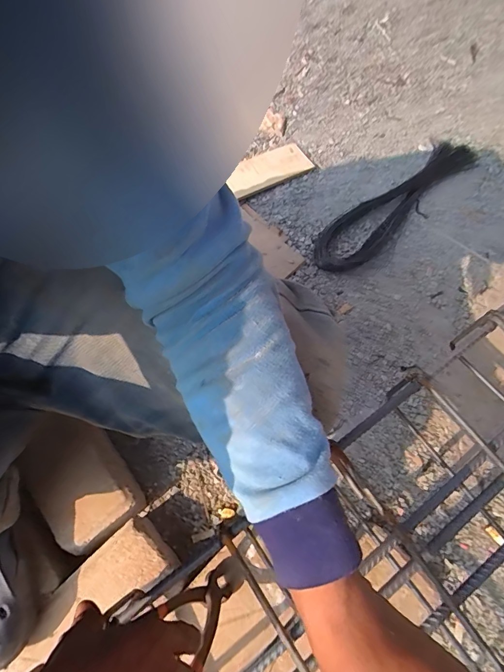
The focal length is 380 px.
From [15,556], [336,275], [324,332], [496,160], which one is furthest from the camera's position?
[496,160]

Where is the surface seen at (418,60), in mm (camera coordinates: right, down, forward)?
(455, -749, 1026)

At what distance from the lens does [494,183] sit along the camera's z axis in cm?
77.5

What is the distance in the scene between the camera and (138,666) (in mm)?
240

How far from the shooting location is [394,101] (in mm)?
883

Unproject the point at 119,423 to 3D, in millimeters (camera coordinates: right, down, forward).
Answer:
(-125, 83, 358)

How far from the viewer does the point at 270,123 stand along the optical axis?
0.83m

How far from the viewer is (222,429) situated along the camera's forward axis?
24.4cm

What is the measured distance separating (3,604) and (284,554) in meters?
0.38

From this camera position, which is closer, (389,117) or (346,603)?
(346,603)

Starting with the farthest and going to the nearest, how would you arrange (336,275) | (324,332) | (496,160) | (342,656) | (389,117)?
(389,117), (496,160), (336,275), (324,332), (342,656)

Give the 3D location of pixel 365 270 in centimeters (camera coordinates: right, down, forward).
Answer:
(20.5, -11.8, 68.3)

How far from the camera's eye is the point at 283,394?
237 mm

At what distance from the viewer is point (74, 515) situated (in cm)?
48.5

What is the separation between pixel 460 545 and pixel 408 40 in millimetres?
1185

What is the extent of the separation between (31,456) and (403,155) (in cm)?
88.6

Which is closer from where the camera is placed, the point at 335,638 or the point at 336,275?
the point at 335,638

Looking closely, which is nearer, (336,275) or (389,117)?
(336,275)

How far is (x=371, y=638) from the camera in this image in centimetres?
19.9

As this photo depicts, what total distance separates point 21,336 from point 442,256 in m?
0.68

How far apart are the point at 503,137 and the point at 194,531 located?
101.9 centimetres

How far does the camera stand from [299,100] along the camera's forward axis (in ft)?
2.88

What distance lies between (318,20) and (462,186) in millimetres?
645
